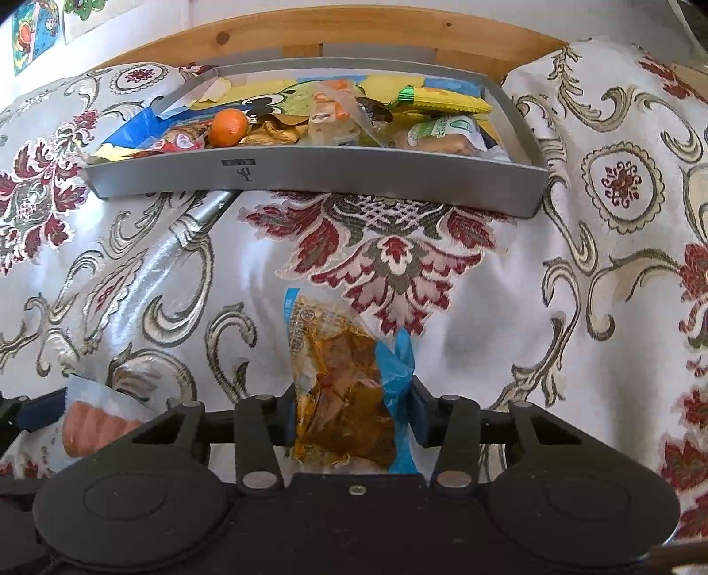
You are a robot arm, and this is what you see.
From the look of it, pixel (215, 192) is 207 millimetres from the camera.
When pixel (407, 38) and pixel (615, 376) are compared by distance to the camera, the closer is pixel (615, 376).
The image puts pixel (458, 348) at a depth of 157 millimetres.
The distance between the lens and pixel (594, 200) is 181 millimetres.
